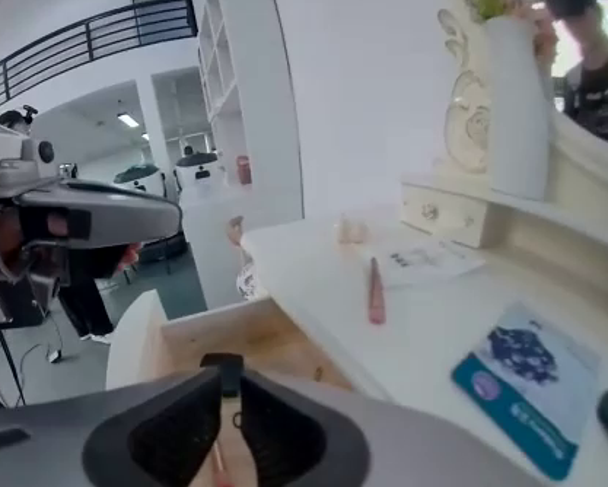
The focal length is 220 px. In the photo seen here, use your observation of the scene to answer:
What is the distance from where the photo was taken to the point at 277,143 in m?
0.97

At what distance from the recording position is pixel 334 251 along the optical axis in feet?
1.12

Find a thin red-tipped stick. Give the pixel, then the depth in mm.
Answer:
[219,468], 158 mm

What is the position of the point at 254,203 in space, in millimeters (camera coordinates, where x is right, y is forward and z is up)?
(-225, 1009, 191)

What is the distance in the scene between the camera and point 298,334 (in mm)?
358

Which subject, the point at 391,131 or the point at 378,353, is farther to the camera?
the point at 391,131

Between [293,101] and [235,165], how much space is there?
0.68 metres

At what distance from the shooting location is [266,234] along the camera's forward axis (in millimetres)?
440

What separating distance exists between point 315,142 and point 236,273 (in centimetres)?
71.1

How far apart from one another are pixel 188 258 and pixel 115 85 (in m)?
2.56

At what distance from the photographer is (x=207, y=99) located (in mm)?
1349

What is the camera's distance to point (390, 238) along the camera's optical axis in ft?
1.23

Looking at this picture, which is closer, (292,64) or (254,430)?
(254,430)

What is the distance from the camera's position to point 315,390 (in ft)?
0.26

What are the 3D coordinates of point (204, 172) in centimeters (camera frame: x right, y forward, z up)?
(-98.6, 208.3, 76.2)

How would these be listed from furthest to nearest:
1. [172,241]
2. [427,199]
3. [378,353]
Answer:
[172,241]
[427,199]
[378,353]

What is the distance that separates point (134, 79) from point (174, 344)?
11.270ft

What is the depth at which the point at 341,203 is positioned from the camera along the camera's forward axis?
860mm
